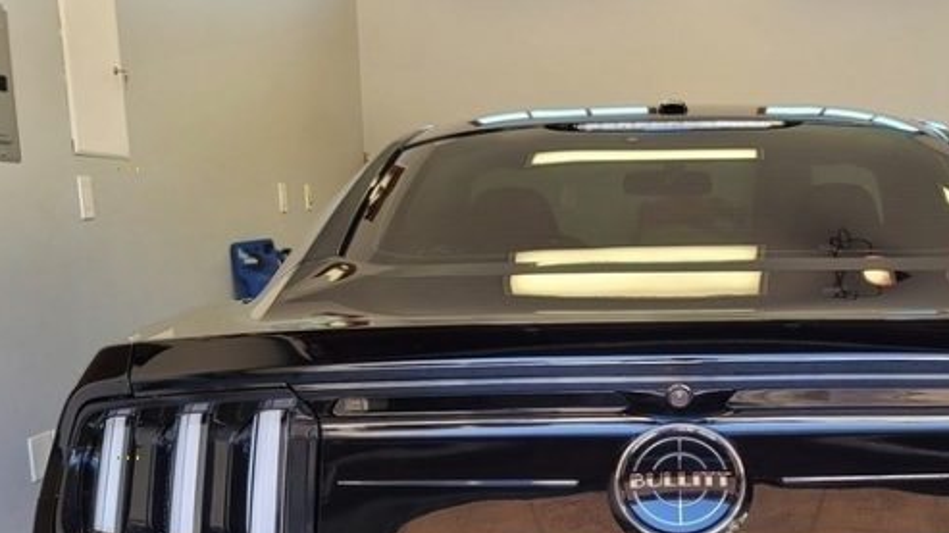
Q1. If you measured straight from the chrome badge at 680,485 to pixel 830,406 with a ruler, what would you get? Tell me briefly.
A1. Roughly 0.21 meters in a straight line.

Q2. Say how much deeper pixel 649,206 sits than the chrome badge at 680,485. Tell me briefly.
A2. Just about 0.71 meters.

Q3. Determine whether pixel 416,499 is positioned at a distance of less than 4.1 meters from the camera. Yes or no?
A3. yes

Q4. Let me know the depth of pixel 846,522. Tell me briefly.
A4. About 1.74 meters.

